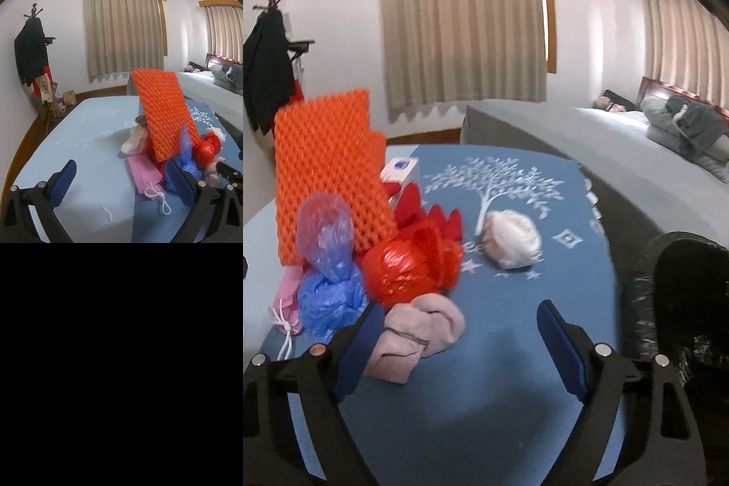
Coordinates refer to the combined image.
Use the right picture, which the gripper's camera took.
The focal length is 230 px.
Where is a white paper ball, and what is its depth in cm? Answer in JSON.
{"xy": [513, 240], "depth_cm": 17.8}
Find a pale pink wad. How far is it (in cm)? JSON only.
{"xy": [419, 333], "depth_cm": 12.5}
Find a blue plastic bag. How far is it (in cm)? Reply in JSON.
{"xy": [329, 284], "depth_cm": 14.7}
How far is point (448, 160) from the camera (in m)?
0.39
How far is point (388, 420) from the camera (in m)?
0.10
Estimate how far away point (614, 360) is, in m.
0.06
